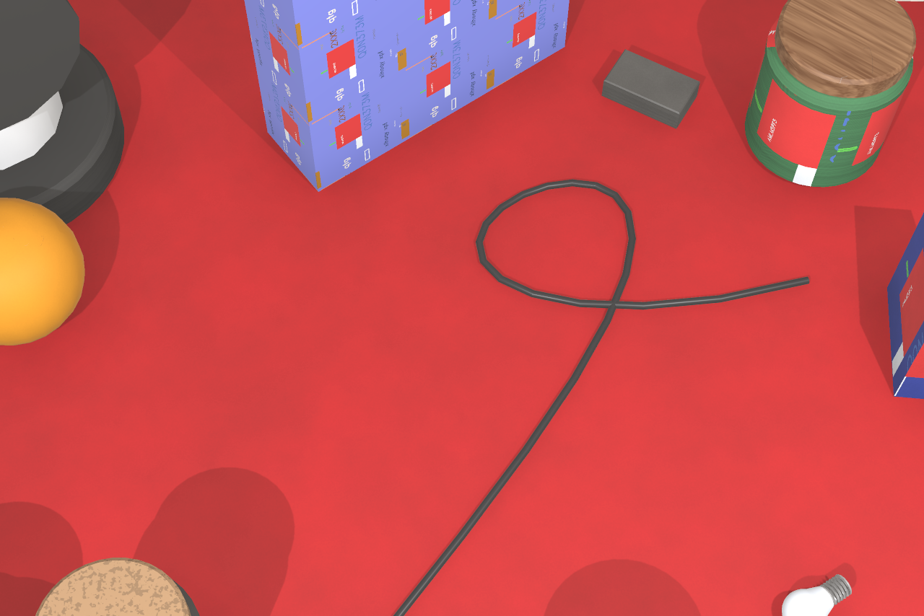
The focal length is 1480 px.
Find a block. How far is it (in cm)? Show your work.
Position in the image: (650, 89)
Endpoints: (610, 70), (690, 106)
Apparent size = √((690 - 610)² + (106 - 70)²) = 88 px
Real size ≈ 5.2 cm
Depth = focal length · real size / apparent size = 1480 · 5.2 / 88 = 87.5 cm
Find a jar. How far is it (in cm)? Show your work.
Position in the image: (829, 88)
Endpoints: (759, 68), (898, 106)
Apparent size = √((898 - 759)² + (106 - 68)²) = 144 px
Real size ≈ 7.8 cm
Depth = focal length · real size / apparent size = 1480 · 7.8 / 144 = 80.2 cm
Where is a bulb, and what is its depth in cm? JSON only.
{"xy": [816, 598], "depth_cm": 71.7}
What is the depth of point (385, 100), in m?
0.834
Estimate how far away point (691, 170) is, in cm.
86.9
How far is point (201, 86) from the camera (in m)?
0.899
